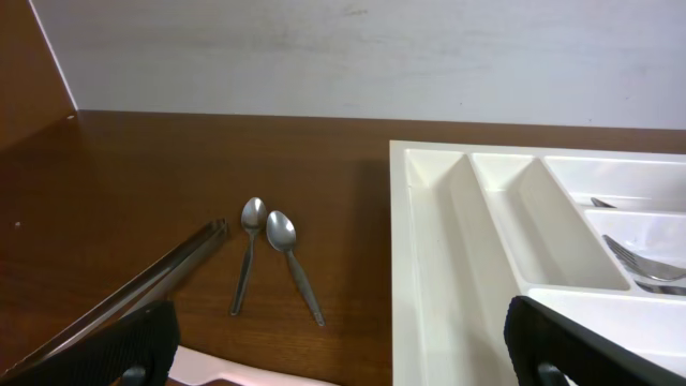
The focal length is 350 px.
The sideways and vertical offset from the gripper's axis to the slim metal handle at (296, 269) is 4.5 cm left and 13.6 cm down.
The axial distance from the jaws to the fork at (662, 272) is 18.6 cm.
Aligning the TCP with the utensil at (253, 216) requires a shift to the left.
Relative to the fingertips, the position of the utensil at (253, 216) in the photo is higher.
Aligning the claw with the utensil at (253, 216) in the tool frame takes 9.8 cm left and 11.5 cm down.
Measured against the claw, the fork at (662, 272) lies right.
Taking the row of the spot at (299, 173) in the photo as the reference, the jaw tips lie below it.
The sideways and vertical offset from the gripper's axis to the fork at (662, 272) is 29.7 cm right and 13.5 cm down.
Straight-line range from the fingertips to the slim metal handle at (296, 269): 24.0 cm.
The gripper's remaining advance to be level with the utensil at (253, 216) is 25.7 cm.
